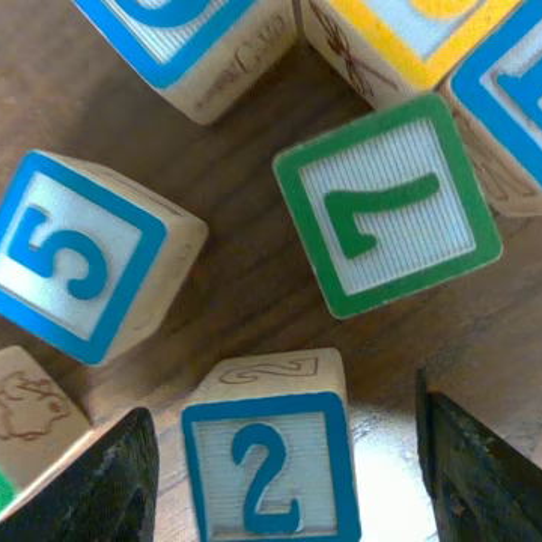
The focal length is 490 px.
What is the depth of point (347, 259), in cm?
8.2
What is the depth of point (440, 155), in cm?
8.0
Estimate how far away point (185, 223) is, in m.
0.099
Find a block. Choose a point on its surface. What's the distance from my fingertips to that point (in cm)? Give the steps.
Where the fingertips would meet: at (275, 447), depth ≈ 9.5 cm
Block: at (262, 416), depth ≈ 8.6 cm
Forward = object depth − fingertip depth = 8.6 − 9.5 = -0.9 cm
Right of the fingertips ≈ -0.2 cm
Down from the fingertips ≈ -0.9 cm
Distance = √(forward² + right² + down²) = √((-0.9)² + (-0.2)² + (-0.9)²) = 1.3 cm
